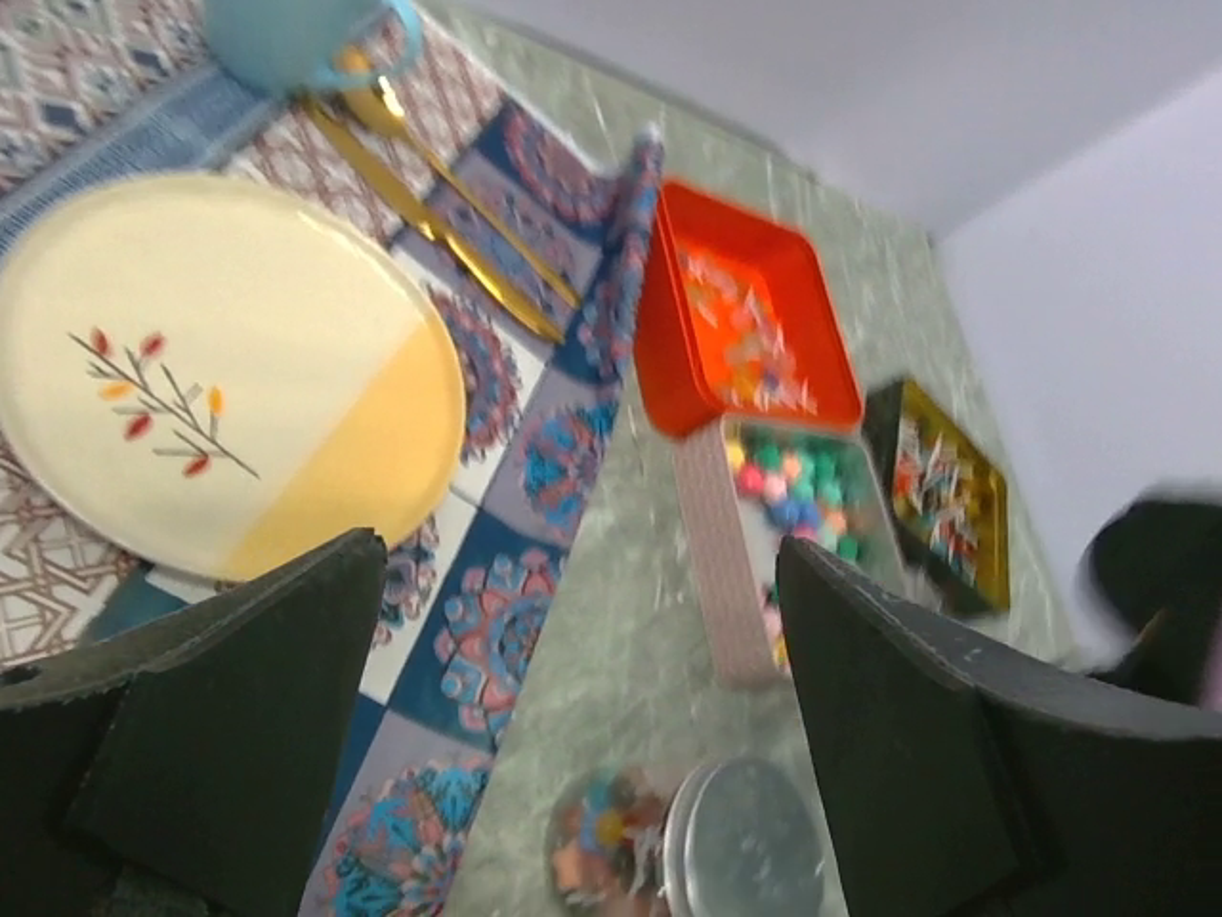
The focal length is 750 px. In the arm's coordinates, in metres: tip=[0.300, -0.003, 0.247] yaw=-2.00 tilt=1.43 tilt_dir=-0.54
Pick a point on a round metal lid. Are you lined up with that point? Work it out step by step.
Round metal lid: at (739, 854)
Going straight down, the gripper lands at: (274, 715)
Offset right in the picture ~ 0.172 m
Offset up in the picture ~ -0.048 m
Picture right, in the arm's axes = (cos(yaw), sin(yaw)) = (cos(-2.00), sin(-2.00)) = (-0.416, -0.909)
Picture up, in the arm's axes = (-sin(yaw), cos(yaw)) = (0.909, -0.416)
Move = offset right * picture right + offset up * picture up = 0.172 * (-0.416, -0.909) + (-0.048) * (0.909, -0.416) = (-0.115, -0.136) m
New position = tip + move = (0.300, -0.003) + (-0.115, -0.136) = (0.185, -0.139) m
Distance to move = sqrt((-0.115)**2 + (-0.136)**2) = 0.178 m
Lined up (within 0.02 m)? 0.178 >= 0.02, so no
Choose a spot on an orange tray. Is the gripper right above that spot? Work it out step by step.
Orange tray: at (694, 352)
Going straight down, the gripper lands at: (274, 715)
Offset right in the picture ~ 0.202 m
Offset up in the picture ~ 0.251 m
Picture right, in the arm's axes = (cos(yaw), sin(yaw)) = (cos(-2.00), sin(-2.00)) = (-0.416, -0.909)
Picture up, in the arm's axes = (-sin(yaw), cos(yaw)) = (0.909, -0.416)
Move = offset right * picture right + offset up * picture up = 0.202 * (-0.416, -0.909) + 0.251 * (0.909, -0.416) = (0.144, -0.288) m
New position = tip + move = (0.300, -0.003) + (0.144, -0.288) = (0.444, -0.291) m
Distance to move = sqrt(0.144**2 + (-0.288)**2) = 0.322 m
Lined up (within 0.02 m)? 0.322 >= 0.02, so no
